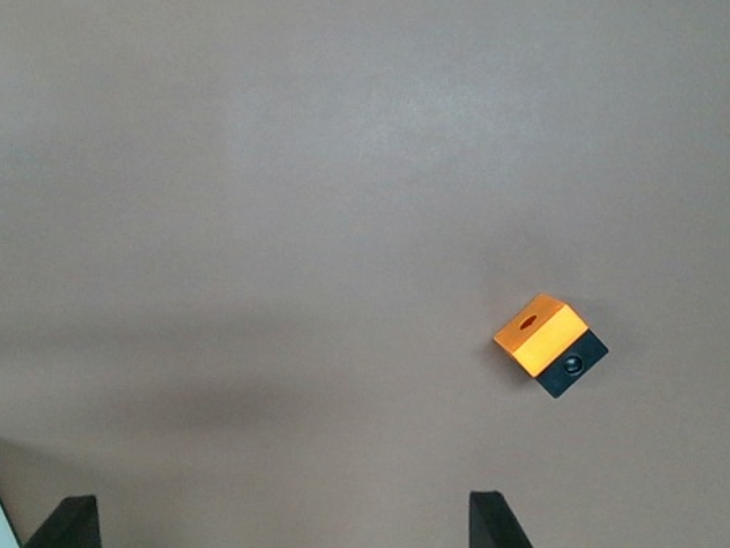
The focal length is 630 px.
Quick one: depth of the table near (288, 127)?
about 65.0 cm

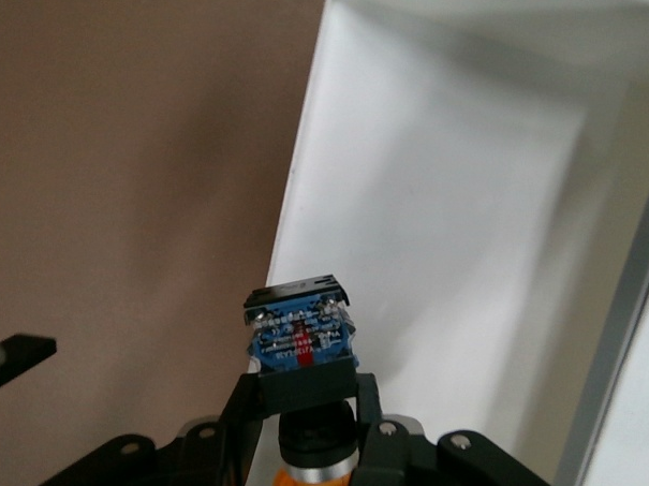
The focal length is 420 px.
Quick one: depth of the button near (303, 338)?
about 14.6 cm

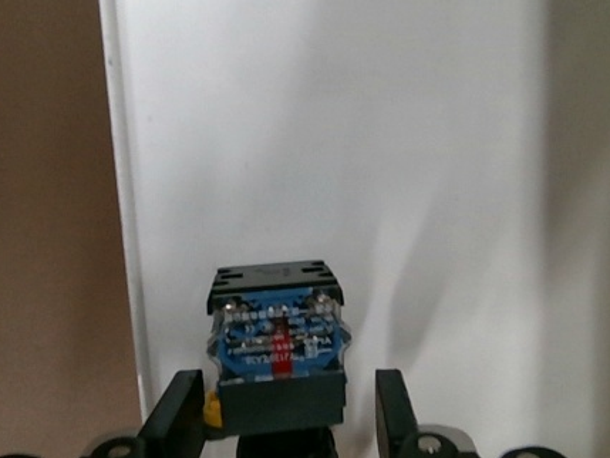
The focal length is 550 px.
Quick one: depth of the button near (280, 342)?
about 13.6 cm

